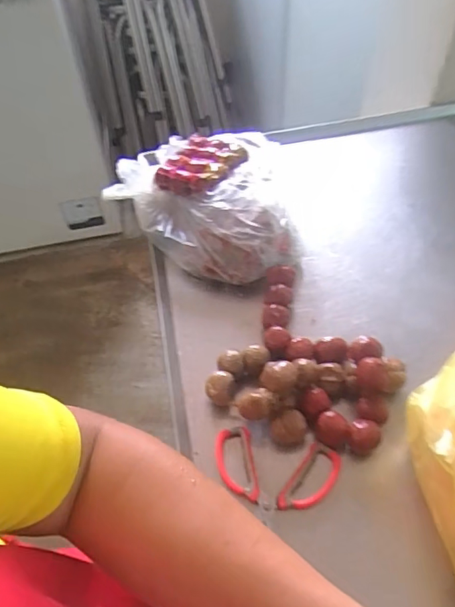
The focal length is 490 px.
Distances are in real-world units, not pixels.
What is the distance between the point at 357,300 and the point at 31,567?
48.2 centimetres

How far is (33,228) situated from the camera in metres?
1.744

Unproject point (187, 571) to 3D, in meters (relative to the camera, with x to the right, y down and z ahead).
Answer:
(-0.021, 0.146, 0.258)

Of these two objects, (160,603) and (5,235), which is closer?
(160,603)

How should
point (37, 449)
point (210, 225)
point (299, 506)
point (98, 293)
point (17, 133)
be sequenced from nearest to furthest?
1. point (37, 449)
2. point (299, 506)
3. point (210, 225)
4. point (17, 133)
5. point (98, 293)

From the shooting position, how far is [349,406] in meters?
0.553

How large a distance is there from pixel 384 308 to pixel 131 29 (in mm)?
1200

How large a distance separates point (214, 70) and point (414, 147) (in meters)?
0.977

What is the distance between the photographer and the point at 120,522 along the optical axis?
0.910 feet

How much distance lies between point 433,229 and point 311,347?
0.292 meters

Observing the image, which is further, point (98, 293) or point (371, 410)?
point (98, 293)

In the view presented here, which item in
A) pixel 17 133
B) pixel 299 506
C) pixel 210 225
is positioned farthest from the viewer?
pixel 17 133

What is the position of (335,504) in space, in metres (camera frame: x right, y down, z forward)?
(0.107, 0.198, 0.472)

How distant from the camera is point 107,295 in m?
1.668

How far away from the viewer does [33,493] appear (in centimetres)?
25.5

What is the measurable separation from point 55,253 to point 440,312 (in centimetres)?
145.9

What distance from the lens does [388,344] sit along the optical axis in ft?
1.893

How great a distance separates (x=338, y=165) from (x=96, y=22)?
43.60 inches

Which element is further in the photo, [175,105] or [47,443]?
[175,105]

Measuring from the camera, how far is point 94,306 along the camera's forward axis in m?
1.635

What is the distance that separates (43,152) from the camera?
1.518 m

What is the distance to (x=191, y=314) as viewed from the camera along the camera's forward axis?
63.8 centimetres

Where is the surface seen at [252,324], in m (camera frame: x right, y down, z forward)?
(0.032, 0.027, 0.604)
